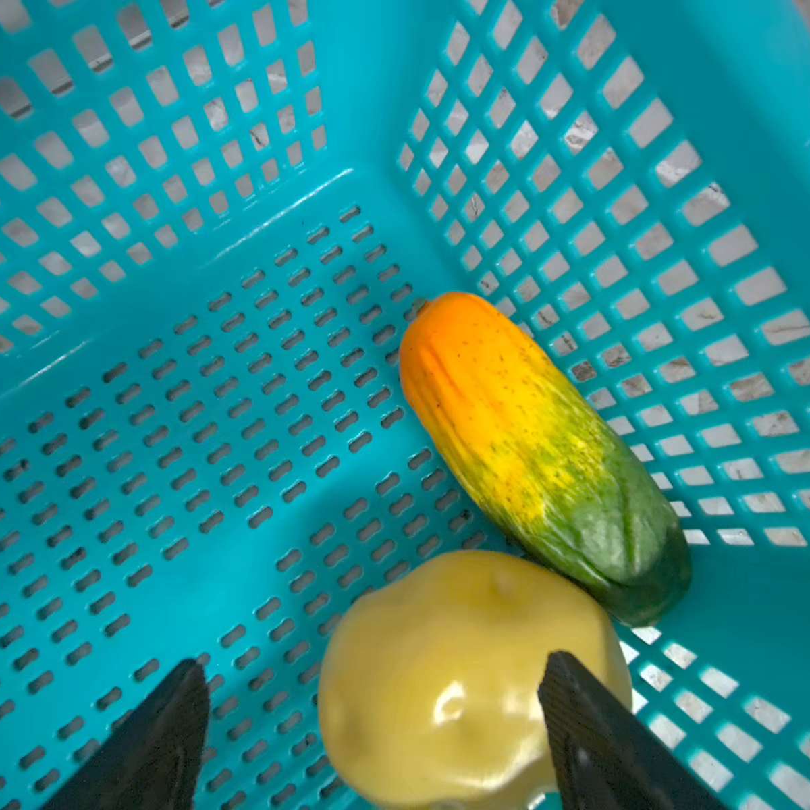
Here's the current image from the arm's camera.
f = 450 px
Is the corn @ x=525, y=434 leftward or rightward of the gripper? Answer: right
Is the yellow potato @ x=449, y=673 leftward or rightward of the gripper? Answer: right
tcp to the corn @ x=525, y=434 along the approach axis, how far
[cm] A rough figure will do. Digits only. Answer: 6
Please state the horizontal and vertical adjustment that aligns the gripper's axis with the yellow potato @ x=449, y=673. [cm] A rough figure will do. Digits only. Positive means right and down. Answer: (2, 2)
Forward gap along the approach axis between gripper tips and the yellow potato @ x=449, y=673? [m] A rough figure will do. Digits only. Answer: 0.02
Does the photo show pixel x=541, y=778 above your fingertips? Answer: no
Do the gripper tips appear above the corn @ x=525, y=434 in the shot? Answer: no
